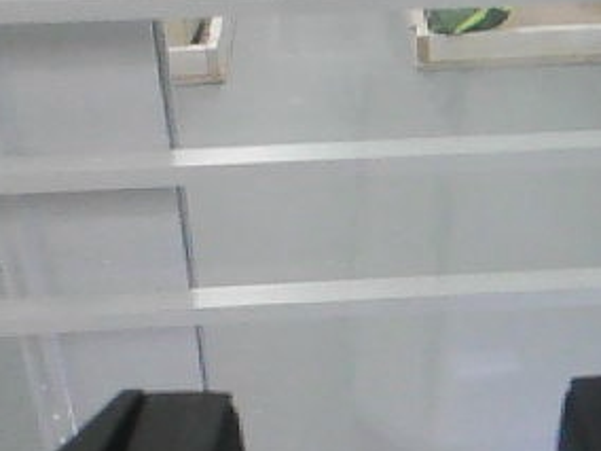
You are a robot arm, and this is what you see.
Query: The spot at pixel (144, 28) to the spot at pixel (371, 43), how far? [centimetres] Roughly is fine.
Result: roughly 8 cm
Query: Which object, the spot at pixel (371, 43) or the spot at pixel (280, 299), has more distance to the camera?
Result: the spot at pixel (280, 299)
Query: What's the depth of the spot at pixel (199, 331) in this frame? [centimetres] Roughly is fine.
Result: roughly 47 cm
Query: Please report the distance between the lens and the spot at pixel (189, 115). [centimetres] Roughly is fine.
Result: roughly 42 cm
Query: Please determine how far apart the spot at pixel (280, 299) and the spot at pixel (189, 115) are. [centimetres] Roughly is fine.
Result: roughly 9 cm
Query: What is the distance between the camera and the spot at pixel (396, 191)? [centimetres] Roughly is fine.
Result: roughly 42 cm
Query: Estimate the real-world distance between the spot at pixel (58, 111) and the spot at pixel (199, 331). [centimetres] Roughly is fine.
Result: roughly 12 cm
Query: Distance from camera to the spot at pixel (144, 28): does it exceed 20 cm? Reply YES or NO.
Result: YES
